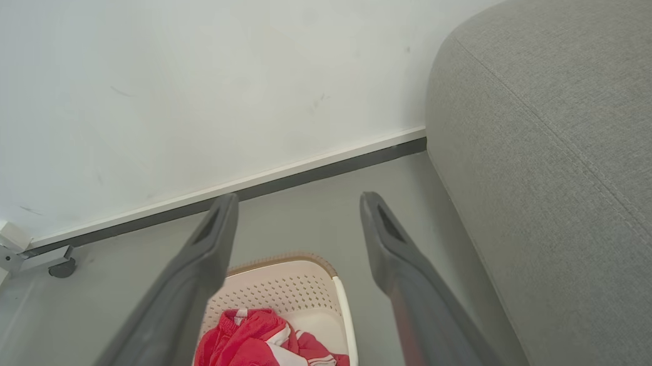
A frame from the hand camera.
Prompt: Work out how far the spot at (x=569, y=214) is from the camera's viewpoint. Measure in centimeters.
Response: 24.0 cm.

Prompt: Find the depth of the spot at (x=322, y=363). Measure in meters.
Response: 0.458 m.

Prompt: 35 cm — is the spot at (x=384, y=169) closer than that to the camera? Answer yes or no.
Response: No.

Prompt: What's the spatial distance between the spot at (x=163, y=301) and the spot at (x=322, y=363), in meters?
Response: 0.455 m.

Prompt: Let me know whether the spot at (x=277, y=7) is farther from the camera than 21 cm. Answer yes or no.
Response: Yes.

